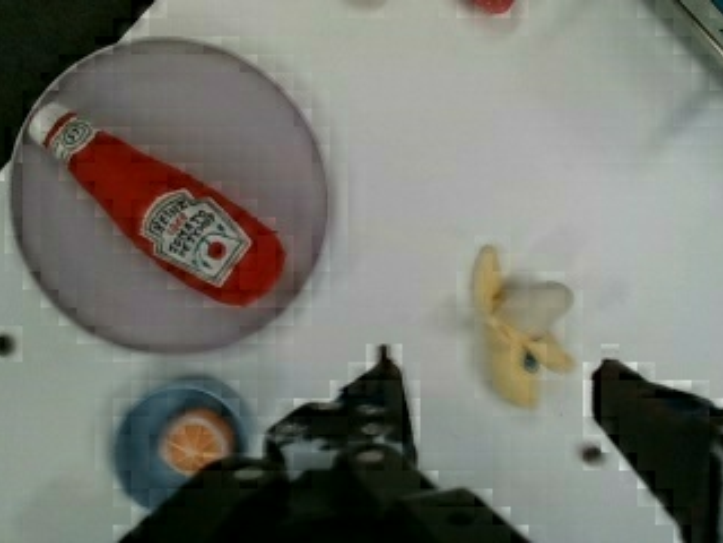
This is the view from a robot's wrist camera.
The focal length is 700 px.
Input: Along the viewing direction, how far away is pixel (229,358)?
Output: Looks like 57.2 cm.
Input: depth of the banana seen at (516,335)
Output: It's about 56.6 cm away.
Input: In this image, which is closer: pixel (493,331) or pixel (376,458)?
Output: Pixel (376,458), I think.
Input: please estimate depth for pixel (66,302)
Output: 56.9 cm from the camera.
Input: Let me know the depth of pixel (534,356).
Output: The depth is 56.6 cm.
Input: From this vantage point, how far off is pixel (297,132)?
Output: I'd estimate 56.8 cm.
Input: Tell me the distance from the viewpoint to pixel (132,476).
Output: It's about 56.0 cm away.
